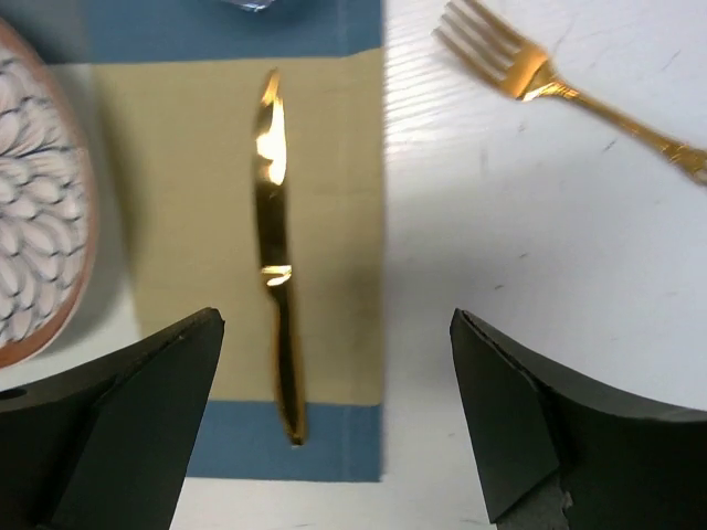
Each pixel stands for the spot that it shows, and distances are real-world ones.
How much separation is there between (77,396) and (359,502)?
0.254 meters

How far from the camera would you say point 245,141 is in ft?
0.762

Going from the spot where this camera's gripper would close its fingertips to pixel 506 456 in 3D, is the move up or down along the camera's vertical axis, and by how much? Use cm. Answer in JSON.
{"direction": "down", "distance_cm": 2.6}

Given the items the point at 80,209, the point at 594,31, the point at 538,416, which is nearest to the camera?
the point at 538,416

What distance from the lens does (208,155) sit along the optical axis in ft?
0.772

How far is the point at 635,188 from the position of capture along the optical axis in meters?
0.225

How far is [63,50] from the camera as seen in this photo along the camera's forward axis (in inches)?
8.93

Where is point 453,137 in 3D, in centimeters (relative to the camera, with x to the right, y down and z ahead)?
(5.2, -7.0, 22.5)

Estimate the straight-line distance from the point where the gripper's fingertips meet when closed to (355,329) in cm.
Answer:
10.6

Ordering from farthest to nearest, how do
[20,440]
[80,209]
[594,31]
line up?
[80,209]
[594,31]
[20,440]

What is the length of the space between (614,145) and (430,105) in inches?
3.83

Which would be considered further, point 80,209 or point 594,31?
point 80,209

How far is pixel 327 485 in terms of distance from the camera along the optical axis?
0.284m

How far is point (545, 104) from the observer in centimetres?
21.9

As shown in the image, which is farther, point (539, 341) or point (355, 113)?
point (539, 341)

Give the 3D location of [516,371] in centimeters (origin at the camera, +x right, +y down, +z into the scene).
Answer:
(3.5, 2.1, 9.3)

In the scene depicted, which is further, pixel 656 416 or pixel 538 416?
pixel 538 416

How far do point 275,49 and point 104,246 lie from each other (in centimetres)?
14.9

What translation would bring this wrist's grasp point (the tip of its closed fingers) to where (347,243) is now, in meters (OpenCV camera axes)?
(0.003, -0.032, 0.092)

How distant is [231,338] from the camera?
260mm

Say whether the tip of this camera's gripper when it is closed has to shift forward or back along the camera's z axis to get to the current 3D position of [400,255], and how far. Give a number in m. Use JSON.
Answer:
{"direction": "forward", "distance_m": 0.093}

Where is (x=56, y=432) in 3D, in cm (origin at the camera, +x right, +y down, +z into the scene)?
(-4.7, 2.5, 6.8)

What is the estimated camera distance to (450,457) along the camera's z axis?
27.2 centimetres

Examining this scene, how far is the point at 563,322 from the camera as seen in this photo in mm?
246

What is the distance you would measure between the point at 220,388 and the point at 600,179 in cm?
24.9

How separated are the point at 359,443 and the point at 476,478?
79mm

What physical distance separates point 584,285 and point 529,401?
0.595 feet
